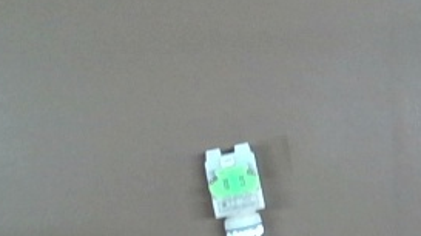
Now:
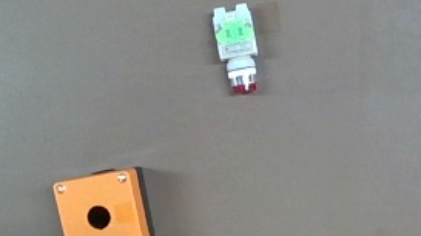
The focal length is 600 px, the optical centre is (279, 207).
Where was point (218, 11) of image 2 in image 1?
[211, 154]
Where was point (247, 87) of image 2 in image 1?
out of view
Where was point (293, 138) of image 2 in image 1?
out of view
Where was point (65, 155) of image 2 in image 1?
out of view
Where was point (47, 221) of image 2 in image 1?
out of view
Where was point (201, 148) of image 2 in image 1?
out of view
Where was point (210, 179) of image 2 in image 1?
out of view
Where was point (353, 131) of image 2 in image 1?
out of view
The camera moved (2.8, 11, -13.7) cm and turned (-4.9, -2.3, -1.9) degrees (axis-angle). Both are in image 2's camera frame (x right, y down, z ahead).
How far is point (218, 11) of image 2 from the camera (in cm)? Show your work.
In image 1: (211, 154)
Lens distortion: small
Corrected for the turn = (211, 154) rotated by (4.9, 2.3, 1.9) degrees = (237, 100)
Parallax in y = 100 - 11 = 89 px
Pixels from centre = 100 - 207 = -107 px
Depth = (focal length * move down - pixels from centre * move ahead) / parallax = (600 * 11 - (-107) * (-13.7)) / 89 = (6600 - 1465.9) / 89 = 5134.1 / 89 = 57.7 cm
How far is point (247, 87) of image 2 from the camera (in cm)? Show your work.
In image 1: out of view, so can't triangulate
Estimated depth ≈ 58.2 cm
